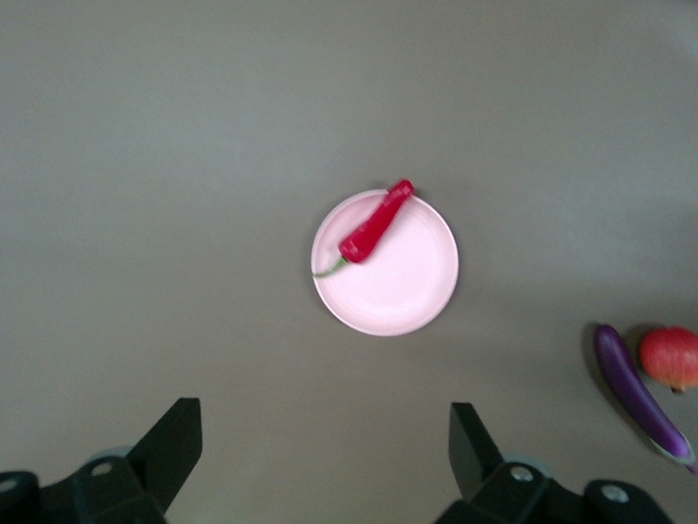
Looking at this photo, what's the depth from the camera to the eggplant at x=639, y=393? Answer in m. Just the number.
0.562
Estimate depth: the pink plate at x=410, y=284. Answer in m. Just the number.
0.596
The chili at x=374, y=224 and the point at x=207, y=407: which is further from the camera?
point at x=207, y=407
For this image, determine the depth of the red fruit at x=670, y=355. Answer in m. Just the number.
0.534
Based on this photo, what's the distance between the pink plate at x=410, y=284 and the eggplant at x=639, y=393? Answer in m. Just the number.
0.339
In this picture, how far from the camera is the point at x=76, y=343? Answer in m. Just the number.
0.644
